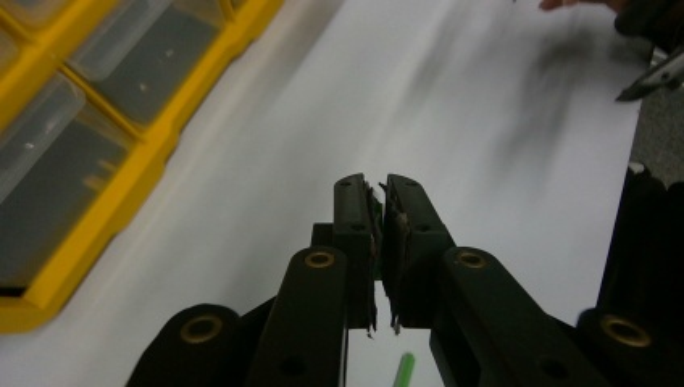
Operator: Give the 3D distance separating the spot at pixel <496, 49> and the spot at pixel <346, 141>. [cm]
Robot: about 16.2 centimeters
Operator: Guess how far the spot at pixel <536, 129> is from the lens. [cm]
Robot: about 28.5 centimeters
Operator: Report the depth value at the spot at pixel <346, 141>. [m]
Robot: about 0.278 meters
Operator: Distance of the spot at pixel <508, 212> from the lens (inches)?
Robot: about 10.3 inches
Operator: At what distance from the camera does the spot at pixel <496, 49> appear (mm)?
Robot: about 308 millimeters
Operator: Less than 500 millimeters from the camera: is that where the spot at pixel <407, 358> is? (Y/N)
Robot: Y
